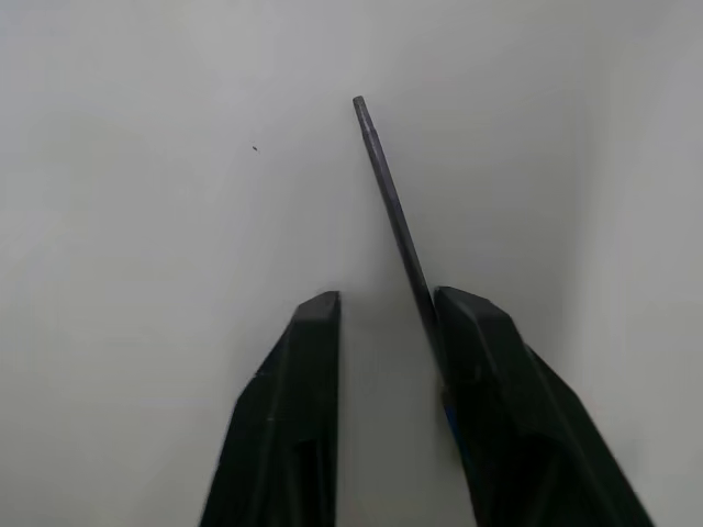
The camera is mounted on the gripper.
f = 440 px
Query: What is the distance between the camera and the spot at (488,316)?
(A) 3.9cm
(B) 7.4cm
(C) 2.0cm
(D) 1.1cm
Result: (B) 7.4cm
Query: Length of the straight line joining the spot at (278,234) and the spot at (255,163)?
(A) 1.7cm
(B) 3.3cm
Result: (A) 1.7cm
Query: Give an estimate of the distance between the spot at (488,316) and the spot at (309,265).
(A) 9.4cm
(B) 4.5cm
Result: (B) 4.5cm
Query: distance camera the spot at (576,172)
(A) 21.8cm
(B) 10.1cm
Result: (B) 10.1cm
Query: Report the depth value at the spot at (255,163).
(A) 5.7cm
(B) 10.0cm
Result: (B) 10.0cm
Query: If you stretched a string from the spot at (569,171) straight to the spot at (495,352), how long would it be?
(A) 5.6cm
(B) 3.0cm
(C) 19.8cm
(D) 10.6cm
Result: (A) 5.6cm
Query: I need to know which of the spot at (569,171) and the spot at (495,352) is farther from the camera.
(A) the spot at (569,171)
(B) the spot at (495,352)
Result: (A) the spot at (569,171)
